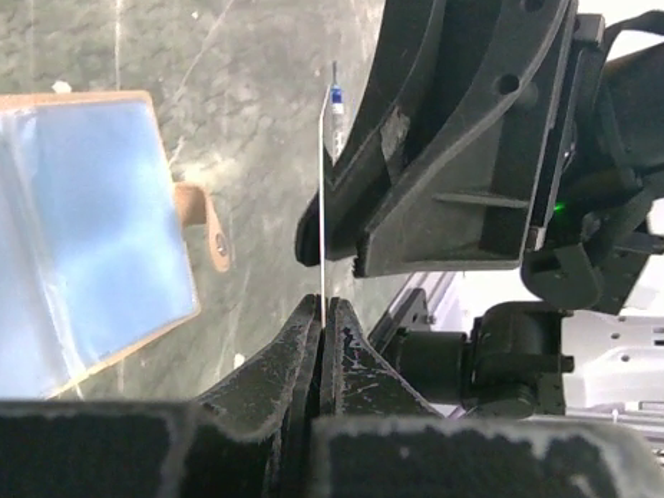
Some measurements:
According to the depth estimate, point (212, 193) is 29.1 cm from the camera.
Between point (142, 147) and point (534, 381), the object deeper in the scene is point (534, 381).
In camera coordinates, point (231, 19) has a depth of 31.4 cm.
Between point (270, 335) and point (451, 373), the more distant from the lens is point (451, 373).
